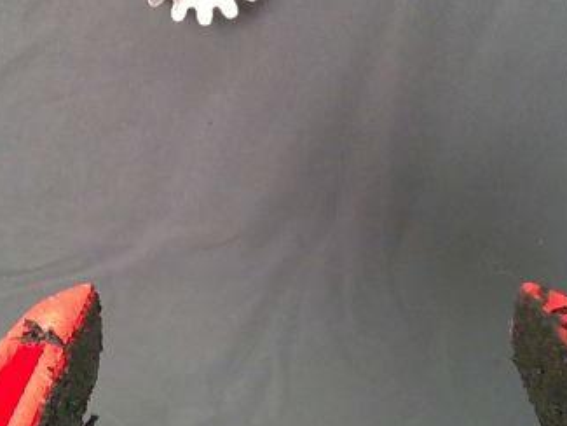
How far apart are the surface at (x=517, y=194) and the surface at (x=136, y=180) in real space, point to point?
Around 15.9 centimetres.
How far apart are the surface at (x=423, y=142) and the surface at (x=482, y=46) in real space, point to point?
Around 4.4 centimetres.
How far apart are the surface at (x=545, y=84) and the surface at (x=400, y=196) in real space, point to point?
Around 7.3 centimetres.
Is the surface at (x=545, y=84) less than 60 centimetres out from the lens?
Yes.
